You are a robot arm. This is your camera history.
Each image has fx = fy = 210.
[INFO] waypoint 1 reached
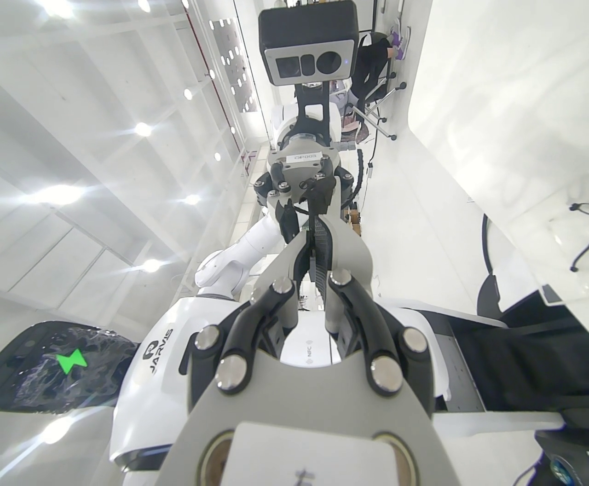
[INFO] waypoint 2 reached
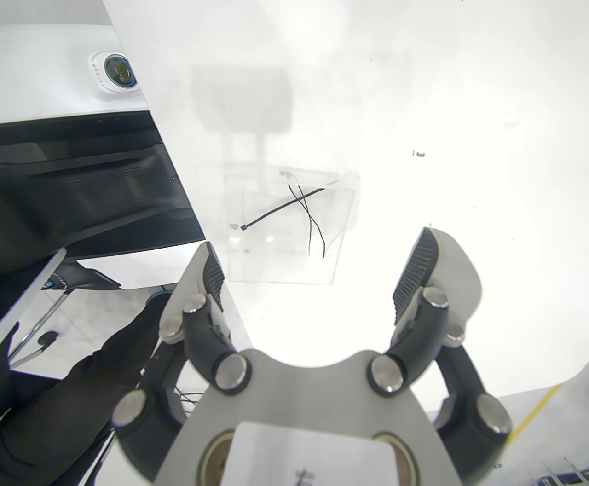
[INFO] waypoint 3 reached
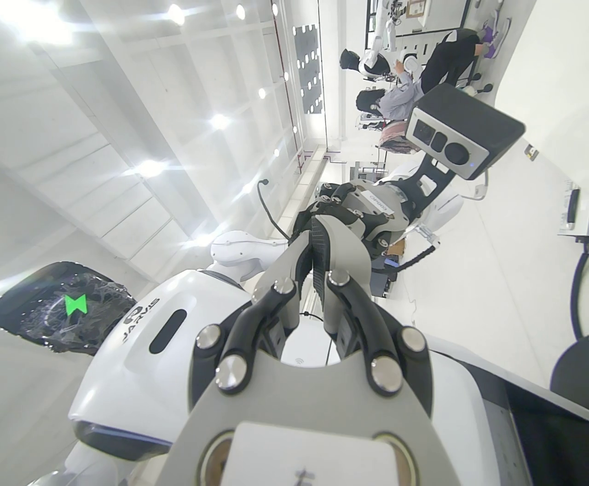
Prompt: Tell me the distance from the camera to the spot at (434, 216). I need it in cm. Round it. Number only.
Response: 26

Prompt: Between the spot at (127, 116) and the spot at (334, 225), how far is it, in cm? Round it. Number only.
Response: 417

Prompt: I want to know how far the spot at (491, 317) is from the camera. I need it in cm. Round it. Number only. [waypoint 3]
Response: 139

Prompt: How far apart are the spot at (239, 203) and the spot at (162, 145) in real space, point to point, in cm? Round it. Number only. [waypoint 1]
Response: 255

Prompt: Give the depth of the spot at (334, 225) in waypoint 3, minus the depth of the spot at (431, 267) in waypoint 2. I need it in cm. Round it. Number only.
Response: 4

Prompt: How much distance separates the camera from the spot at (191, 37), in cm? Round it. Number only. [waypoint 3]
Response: 335

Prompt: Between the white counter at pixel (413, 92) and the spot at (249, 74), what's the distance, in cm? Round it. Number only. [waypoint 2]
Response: 13

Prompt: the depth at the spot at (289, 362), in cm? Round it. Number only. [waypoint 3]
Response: 31

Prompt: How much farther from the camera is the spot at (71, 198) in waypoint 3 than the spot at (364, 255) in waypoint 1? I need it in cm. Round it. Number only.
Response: 249

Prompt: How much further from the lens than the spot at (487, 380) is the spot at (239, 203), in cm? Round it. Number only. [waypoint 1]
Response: 596

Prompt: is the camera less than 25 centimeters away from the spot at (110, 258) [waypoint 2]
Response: nope

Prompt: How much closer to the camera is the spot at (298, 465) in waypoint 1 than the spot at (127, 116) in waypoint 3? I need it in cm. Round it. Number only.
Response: 289

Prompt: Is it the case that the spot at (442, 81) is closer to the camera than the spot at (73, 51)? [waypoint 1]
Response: yep

